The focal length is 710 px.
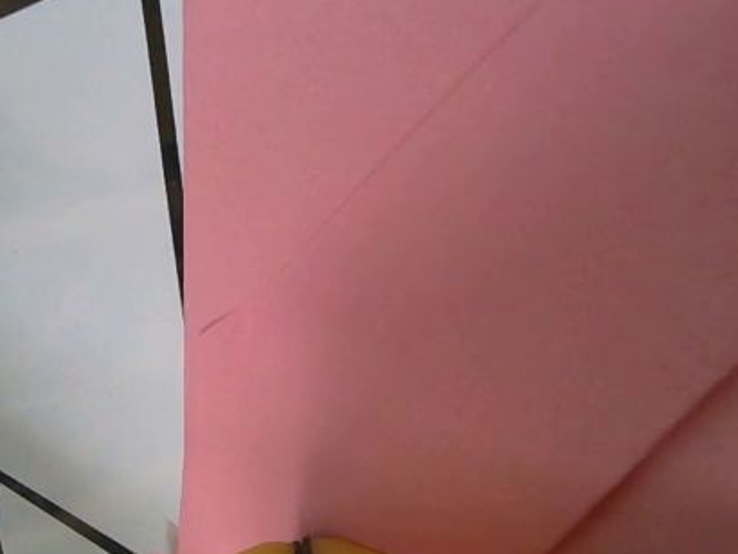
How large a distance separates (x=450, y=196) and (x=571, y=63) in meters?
0.016

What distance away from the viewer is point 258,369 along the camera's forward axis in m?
0.092

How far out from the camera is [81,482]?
0.134m

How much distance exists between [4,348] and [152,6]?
8.9 cm

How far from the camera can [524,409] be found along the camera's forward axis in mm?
68

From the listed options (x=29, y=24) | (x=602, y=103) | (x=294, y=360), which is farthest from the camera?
(x=29, y=24)

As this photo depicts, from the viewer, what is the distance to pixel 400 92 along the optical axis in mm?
70

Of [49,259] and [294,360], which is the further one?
[49,259]

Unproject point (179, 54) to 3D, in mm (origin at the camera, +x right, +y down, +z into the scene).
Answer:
(-24, -28, 89)

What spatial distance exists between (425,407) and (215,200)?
3.8cm

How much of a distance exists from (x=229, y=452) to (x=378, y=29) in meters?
0.061

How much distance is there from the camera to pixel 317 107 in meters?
0.077

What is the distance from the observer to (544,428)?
0.068 meters

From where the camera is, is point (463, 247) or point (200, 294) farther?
point (200, 294)

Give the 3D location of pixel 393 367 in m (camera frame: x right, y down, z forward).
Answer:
(0.002, 0.010, 0.077)

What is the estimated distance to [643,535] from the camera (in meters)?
0.064

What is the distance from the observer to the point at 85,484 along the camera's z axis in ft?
0.437

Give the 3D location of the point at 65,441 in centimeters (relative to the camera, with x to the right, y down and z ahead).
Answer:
(-6.0, 3.3, 13.4)

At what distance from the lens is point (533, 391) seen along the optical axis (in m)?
0.067

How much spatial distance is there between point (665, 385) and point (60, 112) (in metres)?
0.095

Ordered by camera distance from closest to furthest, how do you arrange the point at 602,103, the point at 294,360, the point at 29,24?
the point at 602,103 → the point at 294,360 → the point at 29,24

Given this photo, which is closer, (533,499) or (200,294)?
(533,499)

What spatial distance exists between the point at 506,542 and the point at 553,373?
0.020 meters
